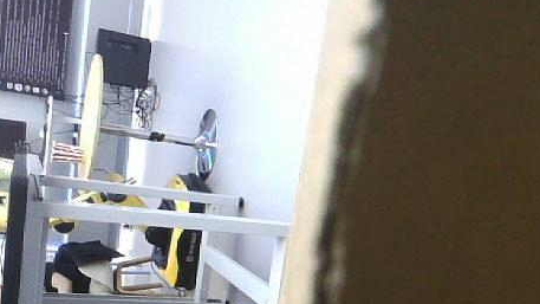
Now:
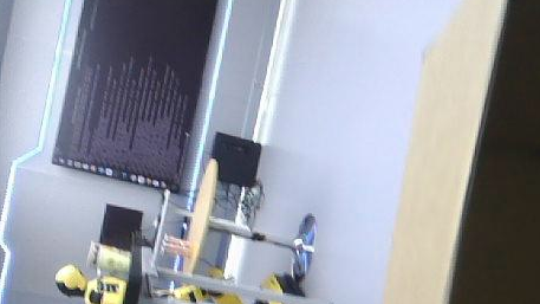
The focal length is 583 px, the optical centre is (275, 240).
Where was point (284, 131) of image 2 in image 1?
[175, 25]
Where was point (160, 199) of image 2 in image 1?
[43, 107]
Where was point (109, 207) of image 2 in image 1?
out of view
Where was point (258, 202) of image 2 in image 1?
[153, 104]
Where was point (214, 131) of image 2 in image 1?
[96, 29]
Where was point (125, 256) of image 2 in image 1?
[7, 162]
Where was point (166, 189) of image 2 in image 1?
[48, 96]
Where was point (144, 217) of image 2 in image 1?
[28, 128]
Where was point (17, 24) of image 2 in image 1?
out of view
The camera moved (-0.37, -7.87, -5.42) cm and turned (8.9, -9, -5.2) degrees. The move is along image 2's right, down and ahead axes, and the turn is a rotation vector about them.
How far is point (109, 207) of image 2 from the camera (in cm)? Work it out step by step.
In image 1: out of view, so can't triangulate
Depth by eye ≈ 520.7 cm
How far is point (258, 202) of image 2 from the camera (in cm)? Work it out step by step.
In image 1: (153, 104)
Lens distortion: small
Corrected for the turn = (153, 104) rotated by (-8.9, 9, 5.2) degrees = (256, 193)
Shift in y = 193 - 202 = -9 px, too small to triangulate
Depth by eye ≈ 498.3 cm
